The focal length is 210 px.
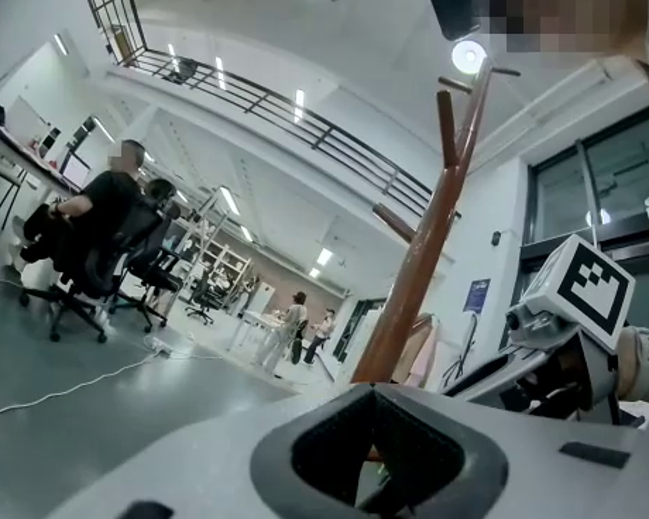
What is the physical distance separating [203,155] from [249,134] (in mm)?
1316

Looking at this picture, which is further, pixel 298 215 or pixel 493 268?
pixel 298 215

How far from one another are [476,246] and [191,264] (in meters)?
3.900

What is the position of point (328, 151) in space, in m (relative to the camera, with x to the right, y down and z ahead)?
(0.010, -1.611, 3.068)

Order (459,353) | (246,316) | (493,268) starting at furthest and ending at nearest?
(246,316)
(493,268)
(459,353)

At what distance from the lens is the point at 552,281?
0.106 m

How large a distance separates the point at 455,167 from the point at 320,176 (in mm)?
2780

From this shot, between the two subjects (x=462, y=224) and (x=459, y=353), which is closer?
(x=459, y=353)

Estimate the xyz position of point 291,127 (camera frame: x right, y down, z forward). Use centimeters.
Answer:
(-55.7, -199.0, 305.5)

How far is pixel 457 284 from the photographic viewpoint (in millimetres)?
2445

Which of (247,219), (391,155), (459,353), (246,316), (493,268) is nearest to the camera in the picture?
(459,353)

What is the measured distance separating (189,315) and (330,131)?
4090mm

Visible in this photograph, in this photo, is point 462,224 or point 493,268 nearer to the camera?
point 493,268

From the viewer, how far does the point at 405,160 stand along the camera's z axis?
3.310m

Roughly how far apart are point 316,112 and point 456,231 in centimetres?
306.0

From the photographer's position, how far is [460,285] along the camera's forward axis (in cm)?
236.8

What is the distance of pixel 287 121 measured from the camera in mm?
2963

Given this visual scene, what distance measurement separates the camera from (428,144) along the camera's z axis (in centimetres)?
358.1

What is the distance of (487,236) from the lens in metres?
2.322

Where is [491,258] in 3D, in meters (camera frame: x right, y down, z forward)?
(1.981, -0.049, 2.061)

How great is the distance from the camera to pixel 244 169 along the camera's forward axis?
11.455 ft

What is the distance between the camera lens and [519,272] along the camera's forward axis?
5.970 ft

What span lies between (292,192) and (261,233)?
8.674 feet
